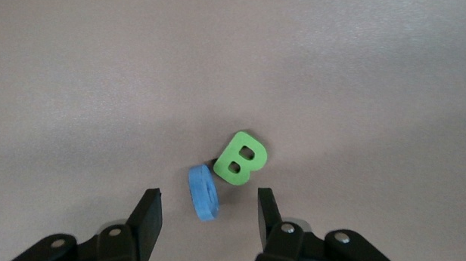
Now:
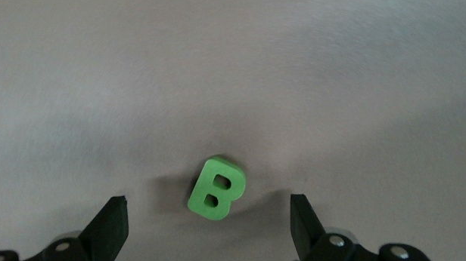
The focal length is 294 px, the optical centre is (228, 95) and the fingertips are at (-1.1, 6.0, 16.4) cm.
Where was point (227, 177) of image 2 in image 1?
[252, 149]
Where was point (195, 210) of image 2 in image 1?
[219, 174]
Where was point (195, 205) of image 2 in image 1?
[220, 169]
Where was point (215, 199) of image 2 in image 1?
[238, 167]
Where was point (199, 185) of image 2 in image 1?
[226, 153]
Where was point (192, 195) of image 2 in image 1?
[218, 161]
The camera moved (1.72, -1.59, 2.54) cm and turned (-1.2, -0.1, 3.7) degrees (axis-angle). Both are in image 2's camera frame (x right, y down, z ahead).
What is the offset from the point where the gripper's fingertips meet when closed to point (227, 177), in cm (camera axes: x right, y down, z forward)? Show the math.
In image 1: (252, 149)
Lens distortion: small
With the camera's turn undone = (252, 149) rotated by (1.2, 0.1, -3.7) degrees = (256, 141)
Parallax in y = 141 - 177 = -36 px
Pixels from centre = 141 - 95 = 46 px
Depth = (focal length · move down - pixels from centre · move ahead) / parallax = (294 · (-1.59) - 46 · 2.54) / (-36) = (-467.46 - 116.84) / (-36) = -584.3 / (-36) = 16.2 cm
Right of the camera = (x - centre x) · depth / focal length = (227 - 228) · 16.2 / 294 = -0.1 cm
Down from the camera = (y - centre y) · depth / focal length = (177 - 95) · 16.2 / 294 = 4.5 cm
Offset = (right, down, depth) - fingertips = (-0.1, 4.5, 16.2) - (-1.1, 6.0, 16.4) = (1.0, -1.5, -0.2) cm
Between the fingers? maybe
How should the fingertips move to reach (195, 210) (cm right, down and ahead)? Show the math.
In image 1: (219, 174)
Lens distortion: small
With the camera's turn undone = (219, 174) rotated by (1.2, 0.1, -3.7) degrees = (224, 168)
Parallax in y = 168 - 210 = -42 px
Pixels from centre = 168 - 95 = 73 px
Depth = (focal length · move down - pixels from centre · move ahead) / parallax = (294 · (-1.59) - 73 · 2.54) / (-42) = (-467.46 - 185.42) / (-42) = -652.88 / (-42) = 15.5 cm
Right of the camera = (x - centre x) · depth / focal length = (195 - 228) · 15.5 / 294 = -1.7 cm
Down from the camera = (y - centre y) · depth / focal length = (210 - 95) · 15.5 / 294 = 6.1 cm
Offset = (right, down, depth) - fingertips = (-1.7, 6.1, 15.5) - (-1.1, 6.0, 16.4) = (-0.6, 0.1, -0.9) cm
Between the fingers? yes
